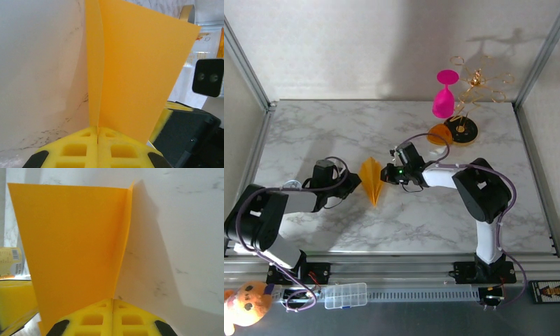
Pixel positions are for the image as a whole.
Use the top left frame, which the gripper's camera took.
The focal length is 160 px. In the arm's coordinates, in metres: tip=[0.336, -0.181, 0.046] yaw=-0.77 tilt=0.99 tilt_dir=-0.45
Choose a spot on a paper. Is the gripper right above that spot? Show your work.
Paper: pixel (136, 71)
Where the gripper would land: (56, 119)
Gap right in the picture ≈ 0.039 m
Gap up in the picture ≈ 0.035 m
Picture right, in the arm's axes = (cos(yaw), sin(yaw)) = (cos(-0.77), sin(-0.77)) = (0.718, -0.696)
Picture up, in the arm's axes = (-sin(yaw), cos(yaw)) = (0.696, 0.718)
Move = gap right × picture right + gap up × picture up = 0.039 × (0.718, -0.696) + 0.035 × (0.696, 0.718) = (0.052, -0.002) m
Target = tip + move = (0.336, -0.181) + (0.052, -0.002) = (0.388, -0.183) m
Distance to move = √(0.052² + (-0.002)²) = 0.052 m
Lined up (within 0.02 m)? 0.052 ≥ 0.02, so no
